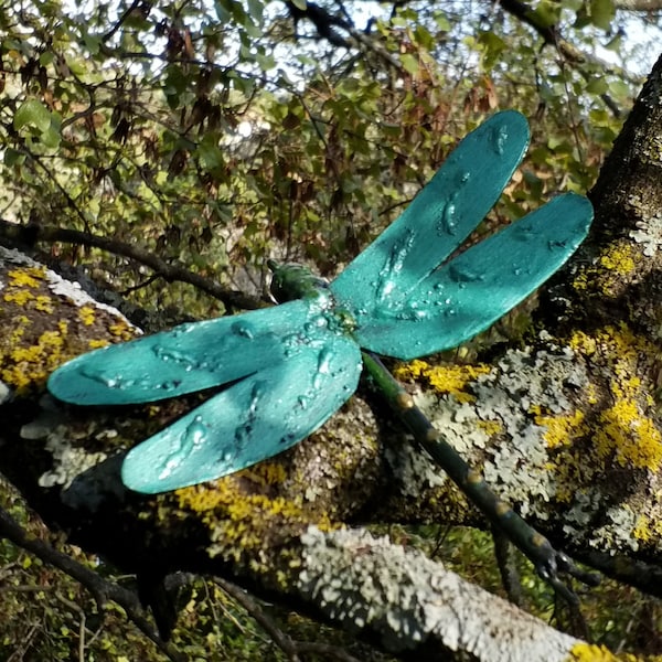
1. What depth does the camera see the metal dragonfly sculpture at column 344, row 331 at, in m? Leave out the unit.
0.522
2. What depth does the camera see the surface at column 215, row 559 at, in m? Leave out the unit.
0.411
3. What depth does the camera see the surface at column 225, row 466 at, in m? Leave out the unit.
0.427
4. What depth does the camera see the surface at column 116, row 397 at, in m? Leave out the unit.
0.439
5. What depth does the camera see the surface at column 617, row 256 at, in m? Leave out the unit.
0.555
